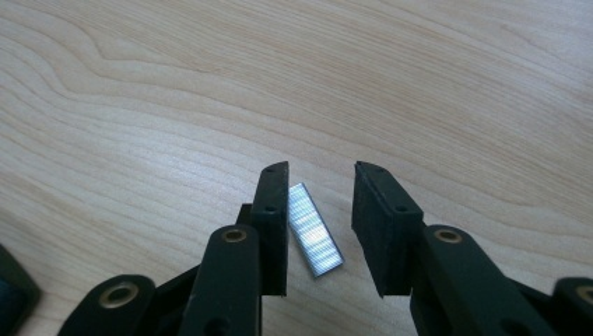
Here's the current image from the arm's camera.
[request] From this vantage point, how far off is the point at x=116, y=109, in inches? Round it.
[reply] Roughly 6in
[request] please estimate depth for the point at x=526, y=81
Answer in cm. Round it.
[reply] Roughly 15cm
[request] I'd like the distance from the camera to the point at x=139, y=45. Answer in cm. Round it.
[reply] Roughly 17cm
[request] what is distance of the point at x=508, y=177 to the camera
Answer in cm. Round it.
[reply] Roughly 13cm
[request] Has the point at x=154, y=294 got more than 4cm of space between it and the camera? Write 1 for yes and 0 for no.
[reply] 1
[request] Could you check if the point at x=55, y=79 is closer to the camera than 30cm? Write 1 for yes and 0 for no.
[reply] 1
